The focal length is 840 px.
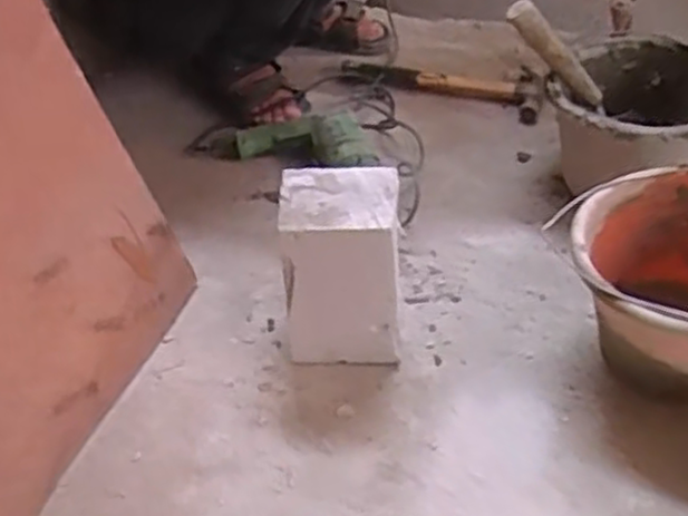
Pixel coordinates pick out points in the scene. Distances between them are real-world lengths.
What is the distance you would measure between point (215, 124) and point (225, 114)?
0.071 ft

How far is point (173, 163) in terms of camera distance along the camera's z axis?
122.4 cm

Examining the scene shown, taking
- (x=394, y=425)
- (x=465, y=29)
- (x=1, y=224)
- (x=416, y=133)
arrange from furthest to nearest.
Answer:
(x=465, y=29), (x=416, y=133), (x=394, y=425), (x=1, y=224)

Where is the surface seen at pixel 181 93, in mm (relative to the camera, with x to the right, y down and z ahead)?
(-248, -252, 1287)

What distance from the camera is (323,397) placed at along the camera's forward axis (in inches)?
35.07

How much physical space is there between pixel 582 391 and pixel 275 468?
1.098 feet

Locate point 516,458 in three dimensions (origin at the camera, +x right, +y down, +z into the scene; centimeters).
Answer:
(17.2, 19.9, 82.4)

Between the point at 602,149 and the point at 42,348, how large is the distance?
66.5 cm

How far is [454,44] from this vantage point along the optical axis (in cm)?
145.0

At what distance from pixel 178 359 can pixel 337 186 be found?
0.28m

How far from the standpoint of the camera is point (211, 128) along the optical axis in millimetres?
1241

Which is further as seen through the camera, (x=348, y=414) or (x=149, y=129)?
(x=149, y=129)

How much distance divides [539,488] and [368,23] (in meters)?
0.92

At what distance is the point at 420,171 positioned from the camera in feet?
3.78

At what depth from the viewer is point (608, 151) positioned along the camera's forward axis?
99.3cm

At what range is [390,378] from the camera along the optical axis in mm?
906

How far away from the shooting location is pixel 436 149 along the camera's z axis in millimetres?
1214

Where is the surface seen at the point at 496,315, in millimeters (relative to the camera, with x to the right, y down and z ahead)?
(179, 68, 972)

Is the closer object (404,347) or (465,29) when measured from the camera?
(404,347)

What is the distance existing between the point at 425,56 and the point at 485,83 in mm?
154

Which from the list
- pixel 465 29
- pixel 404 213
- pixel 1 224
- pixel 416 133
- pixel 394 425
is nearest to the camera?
pixel 1 224

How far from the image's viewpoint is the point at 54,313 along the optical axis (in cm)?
83.9

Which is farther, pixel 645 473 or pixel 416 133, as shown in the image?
pixel 416 133
